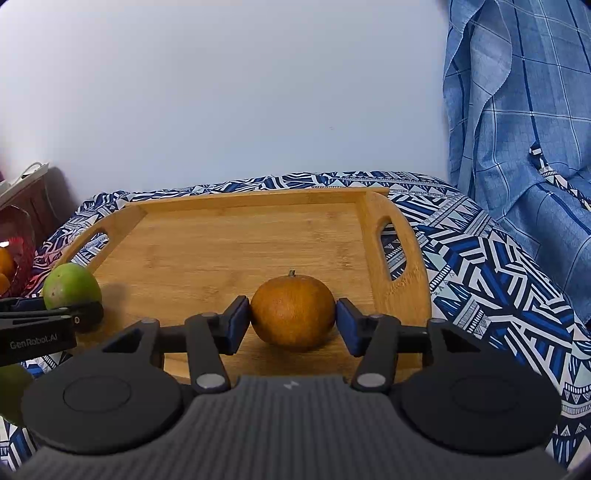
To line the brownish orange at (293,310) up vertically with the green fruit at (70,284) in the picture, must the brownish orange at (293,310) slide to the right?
no
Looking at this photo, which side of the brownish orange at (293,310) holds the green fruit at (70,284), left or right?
left
